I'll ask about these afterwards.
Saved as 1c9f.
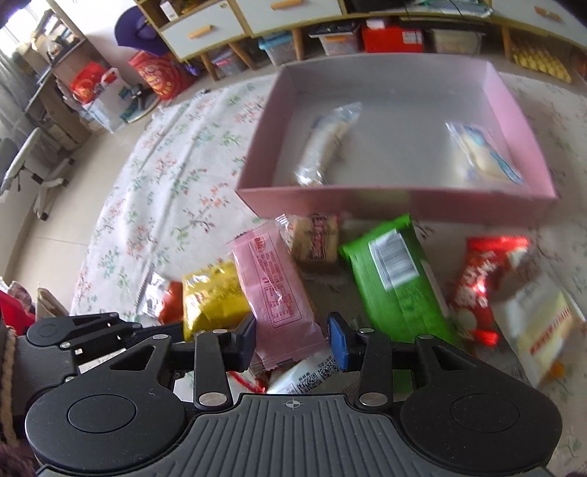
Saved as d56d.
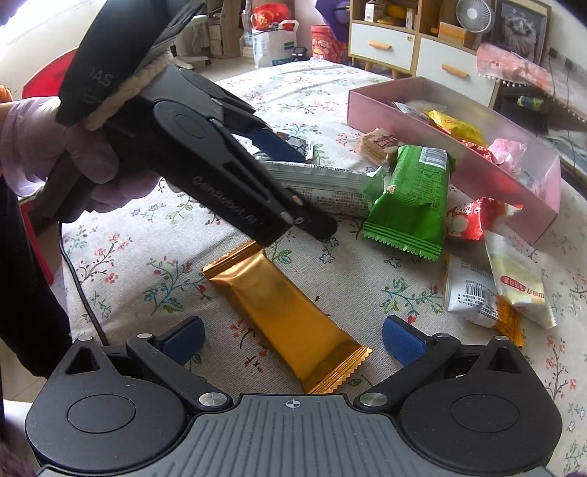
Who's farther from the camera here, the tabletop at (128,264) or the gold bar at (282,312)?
tabletop
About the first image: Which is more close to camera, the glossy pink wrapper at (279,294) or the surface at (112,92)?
glossy pink wrapper at (279,294)
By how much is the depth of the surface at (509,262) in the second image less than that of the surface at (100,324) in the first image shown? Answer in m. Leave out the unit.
0.025
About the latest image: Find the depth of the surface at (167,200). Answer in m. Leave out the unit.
0.218
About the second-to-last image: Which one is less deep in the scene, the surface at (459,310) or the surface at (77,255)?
surface at (459,310)
